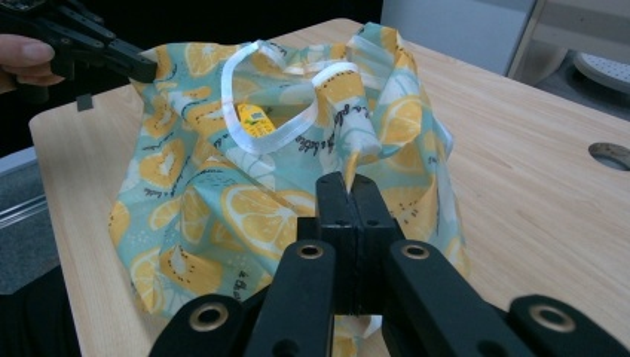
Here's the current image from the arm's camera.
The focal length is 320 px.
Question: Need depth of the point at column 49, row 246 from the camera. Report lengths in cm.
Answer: 104.1

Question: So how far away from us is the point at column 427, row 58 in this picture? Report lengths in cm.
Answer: 54.0

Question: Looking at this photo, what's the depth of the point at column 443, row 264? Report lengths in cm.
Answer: 6.5

